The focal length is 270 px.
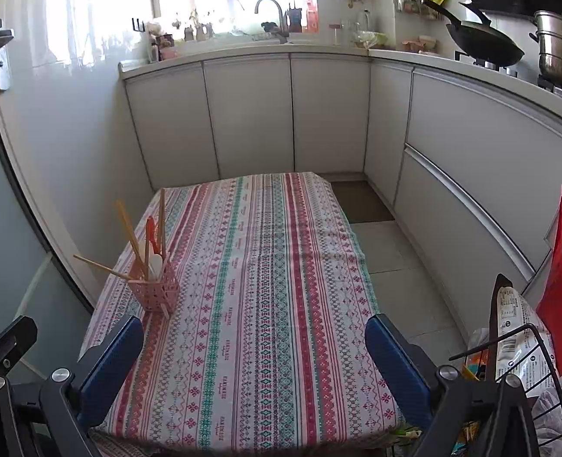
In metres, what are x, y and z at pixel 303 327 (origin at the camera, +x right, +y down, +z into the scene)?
(0.043, 0.179, 0.463)

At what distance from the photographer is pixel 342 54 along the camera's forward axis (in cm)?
106.2

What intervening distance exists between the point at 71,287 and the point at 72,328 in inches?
4.15

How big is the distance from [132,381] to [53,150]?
2.303ft

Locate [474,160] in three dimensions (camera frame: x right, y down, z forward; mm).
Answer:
(564, -200, 601)

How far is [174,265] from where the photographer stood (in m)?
0.594

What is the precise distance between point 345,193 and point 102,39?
1462 mm

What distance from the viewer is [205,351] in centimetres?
42.2

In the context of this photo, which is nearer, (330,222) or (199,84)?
(330,222)

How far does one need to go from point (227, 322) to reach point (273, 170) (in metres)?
1.064

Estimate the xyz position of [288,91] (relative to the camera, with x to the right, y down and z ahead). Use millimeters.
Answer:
(50, -660, 1162)

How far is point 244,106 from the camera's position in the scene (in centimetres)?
118.4

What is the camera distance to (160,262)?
442 mm

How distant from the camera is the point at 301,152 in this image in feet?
4.484

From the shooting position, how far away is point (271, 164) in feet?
4.568

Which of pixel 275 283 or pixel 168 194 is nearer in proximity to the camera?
pixel 275 283

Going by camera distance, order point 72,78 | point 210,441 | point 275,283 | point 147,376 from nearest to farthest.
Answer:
point 210,441 < point 147,376 < point 275,283 < point 72,78

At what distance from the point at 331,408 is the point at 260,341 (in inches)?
6.87

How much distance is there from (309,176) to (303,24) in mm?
1269

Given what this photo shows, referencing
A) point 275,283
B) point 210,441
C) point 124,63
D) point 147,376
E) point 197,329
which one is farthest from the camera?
point 124,63

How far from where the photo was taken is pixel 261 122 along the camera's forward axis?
4.083ft

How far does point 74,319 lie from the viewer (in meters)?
0.496

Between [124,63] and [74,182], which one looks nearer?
[74,182]
